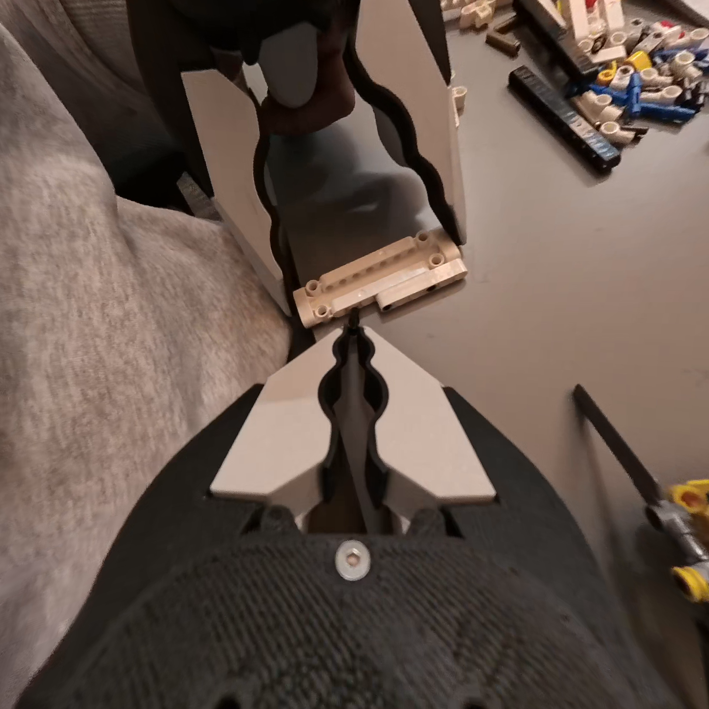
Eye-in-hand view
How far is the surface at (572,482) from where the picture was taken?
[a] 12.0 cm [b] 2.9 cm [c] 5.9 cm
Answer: [a]
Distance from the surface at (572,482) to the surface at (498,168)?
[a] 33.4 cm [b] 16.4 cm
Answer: [b]
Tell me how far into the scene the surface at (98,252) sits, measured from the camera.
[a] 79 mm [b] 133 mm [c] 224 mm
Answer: [b]
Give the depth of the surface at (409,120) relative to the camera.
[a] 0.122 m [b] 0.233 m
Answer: [a]
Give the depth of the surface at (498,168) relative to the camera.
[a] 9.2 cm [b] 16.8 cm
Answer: [b]
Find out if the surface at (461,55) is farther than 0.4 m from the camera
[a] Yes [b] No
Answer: [b]
